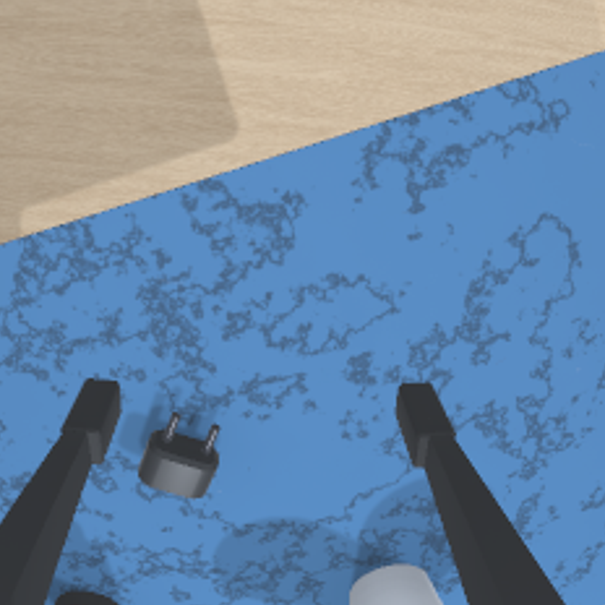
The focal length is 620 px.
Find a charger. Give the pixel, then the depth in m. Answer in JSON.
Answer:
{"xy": [178, 460], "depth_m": 0.279}

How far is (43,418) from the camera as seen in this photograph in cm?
28.9

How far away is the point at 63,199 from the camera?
3.161 feet

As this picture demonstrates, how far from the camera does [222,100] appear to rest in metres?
0.927

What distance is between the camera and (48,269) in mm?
259
